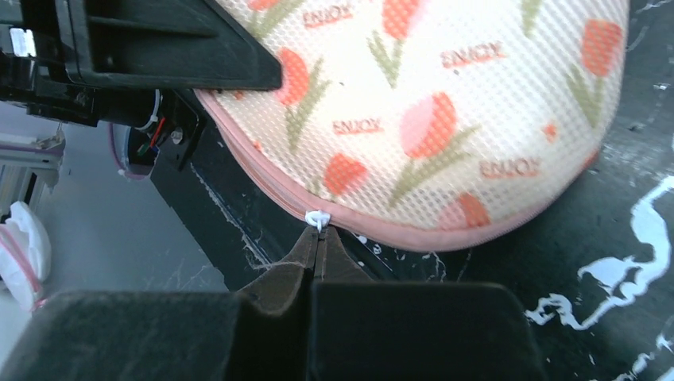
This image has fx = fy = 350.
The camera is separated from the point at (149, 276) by 41.2 cm.
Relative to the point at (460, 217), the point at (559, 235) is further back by 3.8 cm.
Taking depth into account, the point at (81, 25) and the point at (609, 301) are 26.1 cm apart.
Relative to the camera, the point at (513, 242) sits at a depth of 19.0 cm.
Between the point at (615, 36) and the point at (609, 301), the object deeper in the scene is the point at (609, 301).
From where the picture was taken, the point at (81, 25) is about 13.3 cm away.
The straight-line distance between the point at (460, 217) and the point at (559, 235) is 7.7 cm.
